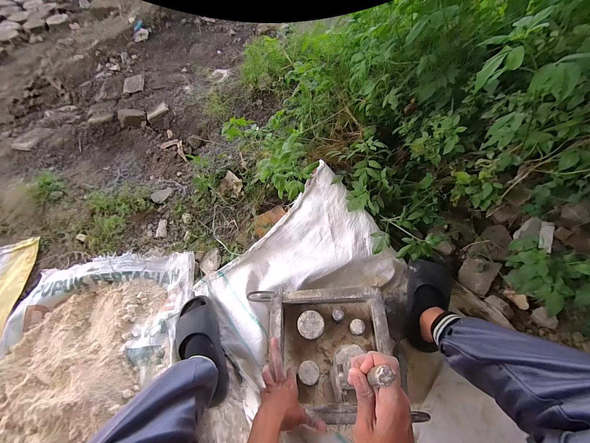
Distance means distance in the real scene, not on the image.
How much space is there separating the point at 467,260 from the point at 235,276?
633mm

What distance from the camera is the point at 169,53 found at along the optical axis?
4.866 feet

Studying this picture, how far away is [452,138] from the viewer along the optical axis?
1.978 feet

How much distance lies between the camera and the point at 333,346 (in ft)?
1.925

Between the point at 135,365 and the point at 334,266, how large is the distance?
55.4 centimetres

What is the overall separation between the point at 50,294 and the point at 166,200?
40.8 cm

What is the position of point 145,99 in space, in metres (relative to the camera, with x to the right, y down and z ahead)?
(-0.717, -0.584, 1.246)

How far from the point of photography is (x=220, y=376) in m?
0.627

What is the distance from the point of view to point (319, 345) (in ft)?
1.935

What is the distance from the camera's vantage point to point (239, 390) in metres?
0.611

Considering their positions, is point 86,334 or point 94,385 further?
point 86,334

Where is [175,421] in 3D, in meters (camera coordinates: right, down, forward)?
(-0.151, 0.254, 0.331)

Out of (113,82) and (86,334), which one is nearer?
(86,334)

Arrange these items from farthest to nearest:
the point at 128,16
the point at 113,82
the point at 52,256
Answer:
the point at 128,16
the point at 113,82
the point at 52,256

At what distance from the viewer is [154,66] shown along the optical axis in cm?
143.3

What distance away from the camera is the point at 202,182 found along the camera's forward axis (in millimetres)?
917

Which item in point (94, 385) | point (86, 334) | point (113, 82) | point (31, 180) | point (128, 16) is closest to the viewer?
point (94, 385)

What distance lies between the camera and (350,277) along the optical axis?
0.695 metres

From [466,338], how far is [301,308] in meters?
0.336

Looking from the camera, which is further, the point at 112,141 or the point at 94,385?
the point at 112,141

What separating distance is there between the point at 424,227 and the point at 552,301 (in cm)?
34.9

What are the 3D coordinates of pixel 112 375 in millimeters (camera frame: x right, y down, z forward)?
(-429, 362, 611)

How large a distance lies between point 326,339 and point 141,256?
1.960 feet
